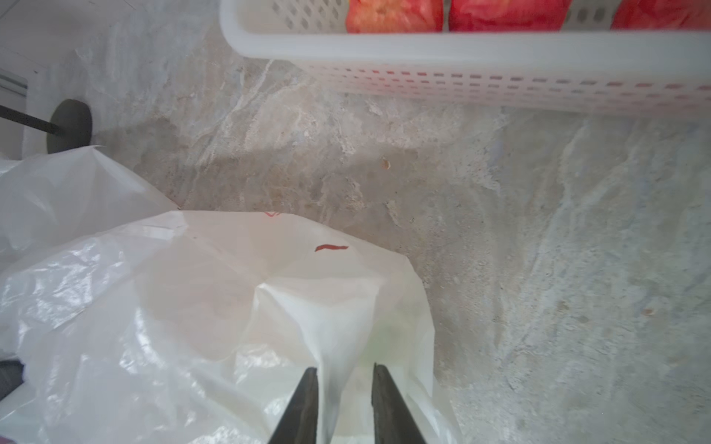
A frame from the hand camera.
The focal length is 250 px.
[request] how much further does the gripper need to advance to be level with the red apple at pixel (373, 16)
Reply in plain English.
[reply] The red apple at pixel (373, 16) is 153 mm ahead.
[request] Would the gripper have to move left or right to meet the white basket at pixel (598, 71)? Reply in plain English.
[reply] From what I can see, right.
[request] What lateral offset do the fingertips have to make up to be aligned with the red apple at pixel (373, 16)? Reply in plain English.
[reply] From here, 16 mm right.
[request] By how much should the gripper move forward to bring its tips level with the white basket at pixel (598, 71)? Reply in plain English.
[reply] Roughly 53 mm.
[request] State the up/down offset of the red apple at pixel (373, 16) from the gripper's pointing line in the gripper's own frame. Reply in plain English.
[reply] Offset is 134 mm up.
